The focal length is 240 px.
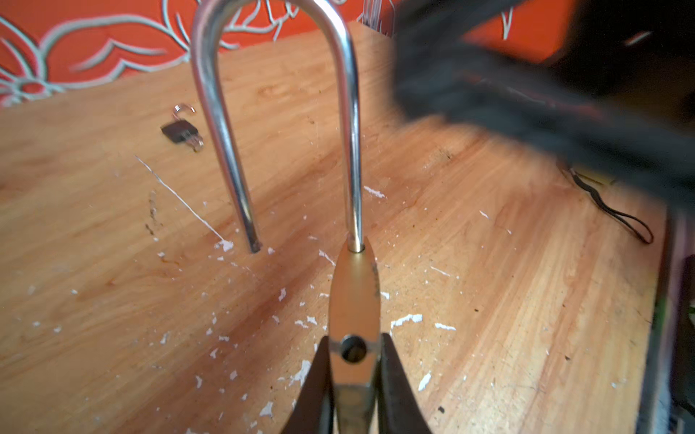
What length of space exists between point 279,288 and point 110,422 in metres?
0.131

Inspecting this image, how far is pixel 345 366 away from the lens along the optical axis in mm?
66

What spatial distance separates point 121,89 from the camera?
1.209ft

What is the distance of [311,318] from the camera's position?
214 millimetres

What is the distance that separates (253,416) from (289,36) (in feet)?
2.084

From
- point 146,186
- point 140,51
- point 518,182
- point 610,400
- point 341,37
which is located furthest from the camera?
point 140,51

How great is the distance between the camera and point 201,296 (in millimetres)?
215

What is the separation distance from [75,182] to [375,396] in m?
0.379

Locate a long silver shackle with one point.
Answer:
[349, 112]

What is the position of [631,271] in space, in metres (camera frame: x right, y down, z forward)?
(0.319, 0.068, 0.279)

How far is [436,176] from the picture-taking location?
337mm

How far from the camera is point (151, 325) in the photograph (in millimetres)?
199

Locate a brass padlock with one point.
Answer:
(353,300)

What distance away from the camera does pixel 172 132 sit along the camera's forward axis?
0.315m

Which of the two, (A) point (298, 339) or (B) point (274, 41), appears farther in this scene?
(B) point (274, 41)

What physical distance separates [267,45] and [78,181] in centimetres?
39.4

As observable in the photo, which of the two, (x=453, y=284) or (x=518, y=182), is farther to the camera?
(x=518, y=182)

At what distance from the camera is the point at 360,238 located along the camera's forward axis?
0.094 m

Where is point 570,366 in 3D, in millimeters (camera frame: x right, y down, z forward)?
(192, 131, 215)
